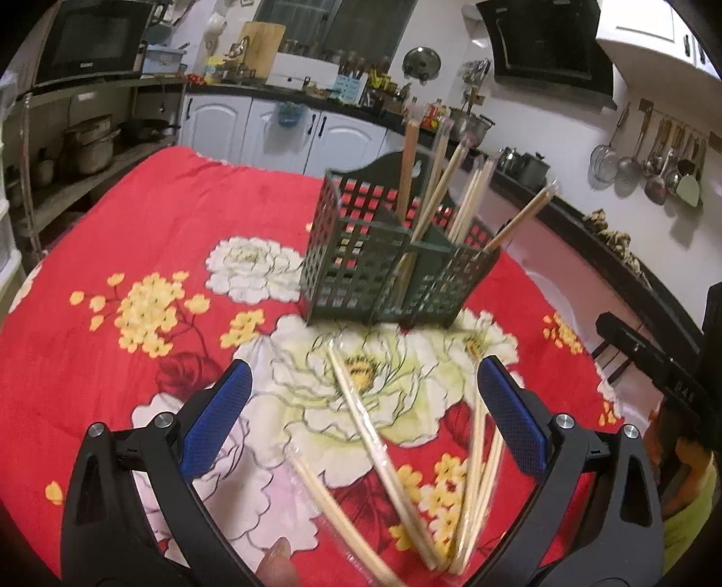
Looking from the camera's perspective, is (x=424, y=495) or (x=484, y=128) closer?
(x=424, y=495)

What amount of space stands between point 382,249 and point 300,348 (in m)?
0.10

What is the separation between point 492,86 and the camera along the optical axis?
1349mm

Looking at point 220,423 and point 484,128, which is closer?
point 220,423

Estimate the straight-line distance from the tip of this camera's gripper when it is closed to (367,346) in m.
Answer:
0.12

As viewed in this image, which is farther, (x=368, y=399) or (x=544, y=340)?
(x=544, y=340)

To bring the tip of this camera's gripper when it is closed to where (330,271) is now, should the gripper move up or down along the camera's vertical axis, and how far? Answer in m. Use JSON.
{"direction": "up", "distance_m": 0.048}

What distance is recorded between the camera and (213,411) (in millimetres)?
76

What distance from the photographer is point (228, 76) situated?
4.512ft

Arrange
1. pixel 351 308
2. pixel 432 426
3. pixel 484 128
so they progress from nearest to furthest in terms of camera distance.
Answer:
pixel 432 426 < pixel 351 308 < pixel 484 128

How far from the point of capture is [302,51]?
1485 millimetres

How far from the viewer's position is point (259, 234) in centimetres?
32.6

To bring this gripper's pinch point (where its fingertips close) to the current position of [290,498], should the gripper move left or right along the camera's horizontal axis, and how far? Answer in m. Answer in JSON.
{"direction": "left", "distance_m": 0.041}

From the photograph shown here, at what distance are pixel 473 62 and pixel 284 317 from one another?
7.661 ft

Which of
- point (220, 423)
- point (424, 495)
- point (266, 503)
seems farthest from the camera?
point (424, 495)

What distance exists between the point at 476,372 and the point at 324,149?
158.1 centimetres

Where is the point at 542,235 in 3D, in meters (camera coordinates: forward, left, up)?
(0.532, -0.417, 0.119)

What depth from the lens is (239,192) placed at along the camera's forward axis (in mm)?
404

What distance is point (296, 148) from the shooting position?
147.1 cm

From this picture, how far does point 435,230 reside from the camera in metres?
0.26

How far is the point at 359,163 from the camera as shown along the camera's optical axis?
1.60 m

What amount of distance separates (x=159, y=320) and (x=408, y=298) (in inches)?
9.15

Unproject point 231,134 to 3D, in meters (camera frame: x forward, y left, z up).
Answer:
(1.320, 0.752, 0.890)

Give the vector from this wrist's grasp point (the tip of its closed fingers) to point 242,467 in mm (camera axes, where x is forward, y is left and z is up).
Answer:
(1, 71, -74)

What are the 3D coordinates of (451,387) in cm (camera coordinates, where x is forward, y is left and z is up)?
(23.8, -8.5, -9.3)

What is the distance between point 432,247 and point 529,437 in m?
0.19

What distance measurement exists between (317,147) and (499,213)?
1214 mm
